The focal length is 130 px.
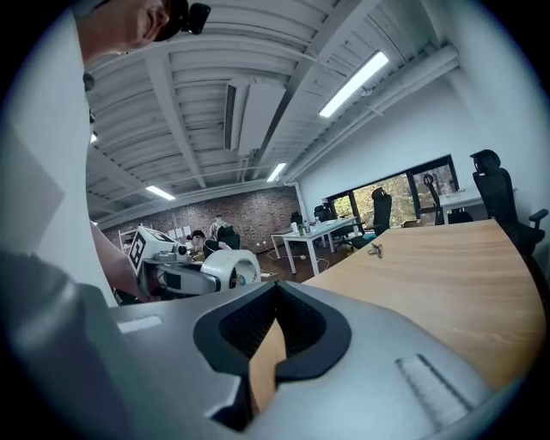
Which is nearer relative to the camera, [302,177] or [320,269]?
[320,269]

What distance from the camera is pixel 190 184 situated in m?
3.479

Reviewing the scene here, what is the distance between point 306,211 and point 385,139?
3406 millimetres

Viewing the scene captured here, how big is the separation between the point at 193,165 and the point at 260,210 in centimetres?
262.5

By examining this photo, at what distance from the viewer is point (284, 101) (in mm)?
1549

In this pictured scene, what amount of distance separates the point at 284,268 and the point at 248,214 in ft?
7.976

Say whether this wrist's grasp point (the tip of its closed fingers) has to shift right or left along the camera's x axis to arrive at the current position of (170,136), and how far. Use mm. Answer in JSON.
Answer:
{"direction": "left", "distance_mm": 1750}

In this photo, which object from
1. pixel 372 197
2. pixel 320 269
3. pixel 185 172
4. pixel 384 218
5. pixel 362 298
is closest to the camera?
pixel 362 298

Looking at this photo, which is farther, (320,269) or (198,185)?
(198,185)

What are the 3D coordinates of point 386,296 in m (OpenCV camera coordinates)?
(0.316, 0.227, 0.275)

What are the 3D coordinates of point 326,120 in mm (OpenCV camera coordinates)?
(1060, -2082, 2317)

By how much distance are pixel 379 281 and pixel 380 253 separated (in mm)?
242

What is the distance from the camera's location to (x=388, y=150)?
189.7 cm

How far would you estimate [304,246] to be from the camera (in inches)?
150.34

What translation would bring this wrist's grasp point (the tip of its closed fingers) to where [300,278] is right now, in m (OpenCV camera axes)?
(0.392, 0.918, 1.878)

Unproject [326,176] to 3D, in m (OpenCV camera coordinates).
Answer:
(1.441, -1.205, 3.570)

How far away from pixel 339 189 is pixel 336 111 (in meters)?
1.928

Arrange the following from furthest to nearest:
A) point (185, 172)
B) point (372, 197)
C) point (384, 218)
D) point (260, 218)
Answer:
point (260, 218), point (185, 172), point (372, 197), point (384, 218)

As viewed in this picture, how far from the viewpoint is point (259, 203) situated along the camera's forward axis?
4.547 meters

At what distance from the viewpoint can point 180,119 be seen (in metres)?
1.257

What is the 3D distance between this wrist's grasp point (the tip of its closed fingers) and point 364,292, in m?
0.412

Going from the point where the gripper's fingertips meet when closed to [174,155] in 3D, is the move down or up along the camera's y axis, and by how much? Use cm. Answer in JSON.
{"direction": "up", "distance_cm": 130.3}

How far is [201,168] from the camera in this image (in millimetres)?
2920

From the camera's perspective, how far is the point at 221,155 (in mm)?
2693

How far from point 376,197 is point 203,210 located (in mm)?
4404

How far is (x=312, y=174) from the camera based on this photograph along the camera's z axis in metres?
4.029

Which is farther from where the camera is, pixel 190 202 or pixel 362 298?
pixel 190 202
